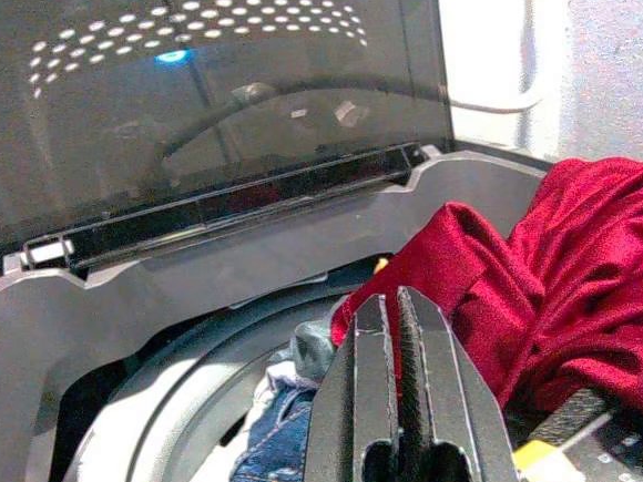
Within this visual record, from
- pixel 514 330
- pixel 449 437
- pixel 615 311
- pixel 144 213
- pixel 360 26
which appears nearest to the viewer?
pixel 449 437

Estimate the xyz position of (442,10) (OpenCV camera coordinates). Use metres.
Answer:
(0.118, -0.225, 0.441)

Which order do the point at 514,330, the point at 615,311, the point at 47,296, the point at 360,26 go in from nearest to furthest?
the point at 615,311
the point at 514,330
the point at 47,296
the point at 360,26

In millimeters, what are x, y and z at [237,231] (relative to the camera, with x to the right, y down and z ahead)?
(-71, -9, 386)

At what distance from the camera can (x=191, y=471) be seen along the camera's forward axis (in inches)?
16.07

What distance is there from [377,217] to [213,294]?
0.543 ft

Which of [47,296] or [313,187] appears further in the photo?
[313,187]

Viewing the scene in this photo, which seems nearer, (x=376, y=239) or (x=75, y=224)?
(x=75, y=224)

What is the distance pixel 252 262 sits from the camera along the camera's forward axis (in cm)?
39.9

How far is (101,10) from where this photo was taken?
32.4cm

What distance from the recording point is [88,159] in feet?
1.158

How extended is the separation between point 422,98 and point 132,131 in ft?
0.880

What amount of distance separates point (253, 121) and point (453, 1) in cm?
23.8

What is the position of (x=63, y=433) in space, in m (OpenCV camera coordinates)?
(-0.187, 0.140, 0.331)

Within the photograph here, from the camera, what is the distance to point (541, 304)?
22.9 centimetres

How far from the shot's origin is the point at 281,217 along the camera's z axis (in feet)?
1.309

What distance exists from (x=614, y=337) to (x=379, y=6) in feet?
1.143

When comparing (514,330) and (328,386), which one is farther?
(514,330)

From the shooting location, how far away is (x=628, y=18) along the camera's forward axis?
0.618 meters

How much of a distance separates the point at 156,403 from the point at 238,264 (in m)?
0.136

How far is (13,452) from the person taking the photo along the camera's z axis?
25.7 centimetres

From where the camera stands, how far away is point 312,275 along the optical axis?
1.397 ft

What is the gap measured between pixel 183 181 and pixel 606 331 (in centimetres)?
33.0
